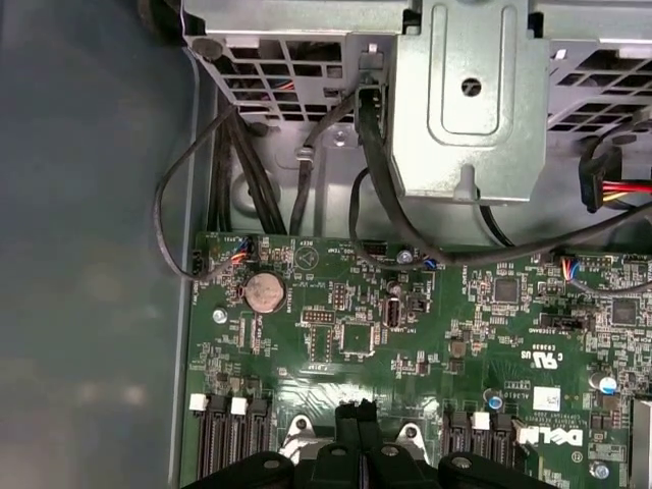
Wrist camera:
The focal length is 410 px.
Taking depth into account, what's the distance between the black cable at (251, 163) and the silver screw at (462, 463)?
I get 0.173 metres.

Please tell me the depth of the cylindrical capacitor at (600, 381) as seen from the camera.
0.191 metres, roughly.

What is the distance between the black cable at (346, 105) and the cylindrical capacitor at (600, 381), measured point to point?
0.177 metres or so.

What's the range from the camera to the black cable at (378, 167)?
That's 0.136 metres.

